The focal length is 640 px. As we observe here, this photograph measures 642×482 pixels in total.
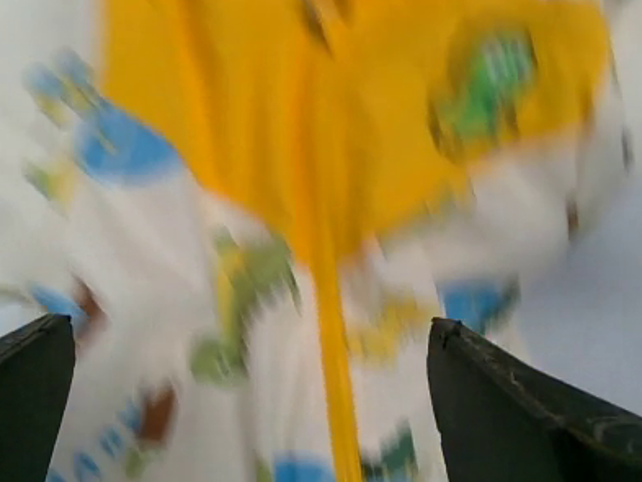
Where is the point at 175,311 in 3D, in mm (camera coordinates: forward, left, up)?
(297, 68, -33)

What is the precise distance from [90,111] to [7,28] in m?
0.05

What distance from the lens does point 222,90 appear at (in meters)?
0.30

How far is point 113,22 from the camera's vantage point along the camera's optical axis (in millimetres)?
294

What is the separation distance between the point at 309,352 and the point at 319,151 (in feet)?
0.34

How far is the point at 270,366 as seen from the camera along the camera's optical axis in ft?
1.07

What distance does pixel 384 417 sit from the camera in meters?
0.36

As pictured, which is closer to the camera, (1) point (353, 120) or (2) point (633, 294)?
(1) point (353, 120)

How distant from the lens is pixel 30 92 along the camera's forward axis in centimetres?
27.8

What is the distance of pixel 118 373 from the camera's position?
29.6 cm

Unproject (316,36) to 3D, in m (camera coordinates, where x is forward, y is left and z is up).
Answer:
(0.333, 0.003, 0.105)

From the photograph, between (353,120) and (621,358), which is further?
(621,358)

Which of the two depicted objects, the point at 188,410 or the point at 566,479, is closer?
the point at 566,479

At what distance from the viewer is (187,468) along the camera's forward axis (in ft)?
1.05

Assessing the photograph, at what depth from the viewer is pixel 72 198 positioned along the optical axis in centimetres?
28.0

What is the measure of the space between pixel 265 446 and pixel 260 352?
5.3 centimetres

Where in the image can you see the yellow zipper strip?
(332,352)

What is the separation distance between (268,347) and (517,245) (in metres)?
0.15
